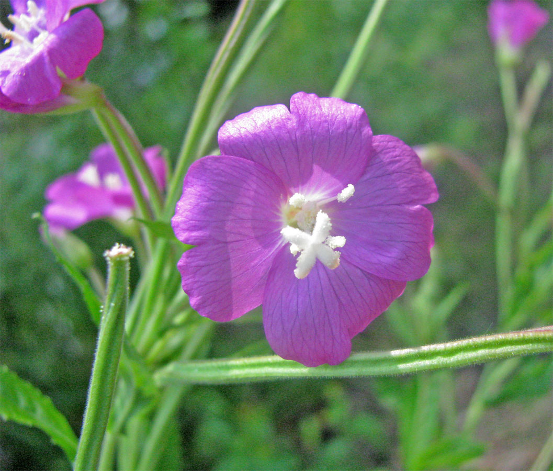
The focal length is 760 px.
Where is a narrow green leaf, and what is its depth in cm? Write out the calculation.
Pixel: (74, 274)
Opposite edges: (35, 214), (99, 323)
Size in pixels = sqrt((99 - 35)^2 + (323 - 214)^2) = 126 px
Physical size ≈ 1.5 cm
Distance from the camera = focal length * physical size / size in pixels = 760 * 1.5 / 126 = 9.0 cm
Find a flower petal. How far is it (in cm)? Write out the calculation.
Pixel: (228, 233)
Opposite edges: (221, 320), (234, 157)
Size in pixels = sqrt((234 - 221)^2 + (320 - 157)^2) = 164 px
Physical size ≈ 1.8 cm
Distance from the camera = focal length * physical size / size in pixels = 760 * 1.8 / 164 = 8.3 cm
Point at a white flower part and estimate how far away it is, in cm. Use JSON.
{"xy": [314, 245], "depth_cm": 8.8}
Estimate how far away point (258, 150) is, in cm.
8.4
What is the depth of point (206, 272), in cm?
8.2
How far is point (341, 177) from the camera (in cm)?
8.9
